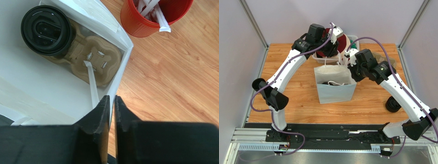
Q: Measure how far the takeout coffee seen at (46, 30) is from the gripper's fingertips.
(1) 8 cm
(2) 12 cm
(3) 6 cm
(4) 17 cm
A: (4)
